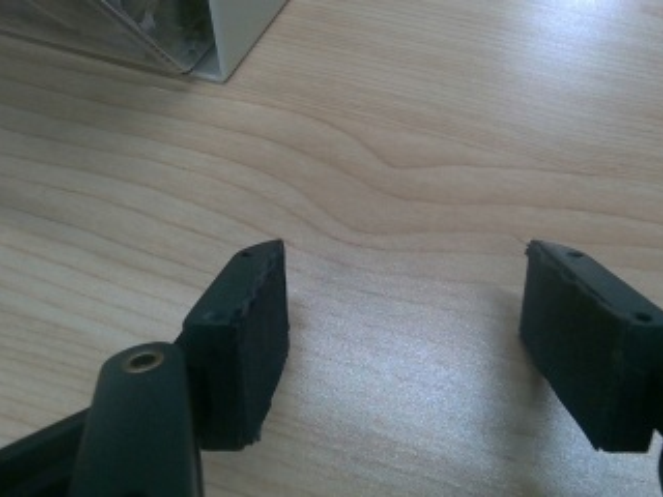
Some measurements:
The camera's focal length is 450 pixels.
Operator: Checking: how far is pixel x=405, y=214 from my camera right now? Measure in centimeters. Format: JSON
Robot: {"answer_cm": 12.7}
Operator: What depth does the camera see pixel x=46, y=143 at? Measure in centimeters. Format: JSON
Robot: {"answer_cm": 14.9}
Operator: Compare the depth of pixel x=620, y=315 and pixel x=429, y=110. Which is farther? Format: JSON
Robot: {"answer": "pixel x=429, y=110"}
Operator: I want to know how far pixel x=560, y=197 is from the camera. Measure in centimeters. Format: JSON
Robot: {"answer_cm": 12.6}
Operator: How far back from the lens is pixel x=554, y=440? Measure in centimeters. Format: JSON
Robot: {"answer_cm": 9.5}
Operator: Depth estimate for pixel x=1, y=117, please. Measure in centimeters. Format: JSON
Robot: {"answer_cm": 15.7}
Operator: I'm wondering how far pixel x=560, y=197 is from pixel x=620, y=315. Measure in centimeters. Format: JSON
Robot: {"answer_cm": 7.3}
